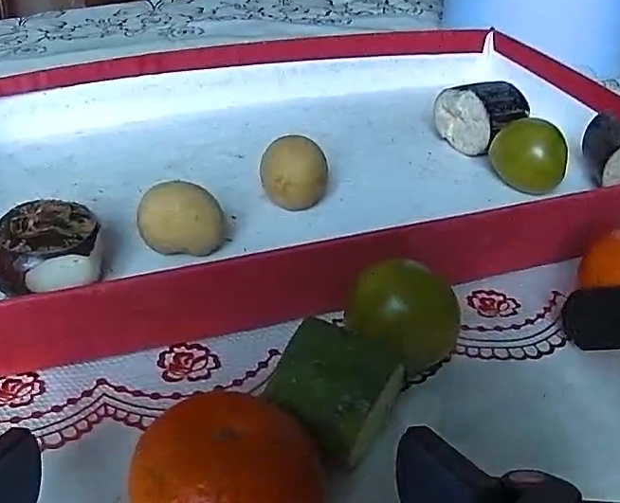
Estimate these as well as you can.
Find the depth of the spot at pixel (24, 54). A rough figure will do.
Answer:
0.48 m
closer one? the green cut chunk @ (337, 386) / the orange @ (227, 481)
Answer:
The orange
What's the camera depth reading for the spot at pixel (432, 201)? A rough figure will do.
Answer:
0.30 m
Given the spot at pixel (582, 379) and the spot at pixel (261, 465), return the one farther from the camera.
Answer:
The spot at pixel (582, 379)
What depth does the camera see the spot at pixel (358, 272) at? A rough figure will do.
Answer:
0.22 m
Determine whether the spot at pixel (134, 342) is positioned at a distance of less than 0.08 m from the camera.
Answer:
No
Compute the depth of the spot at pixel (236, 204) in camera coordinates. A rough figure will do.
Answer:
0.29 m
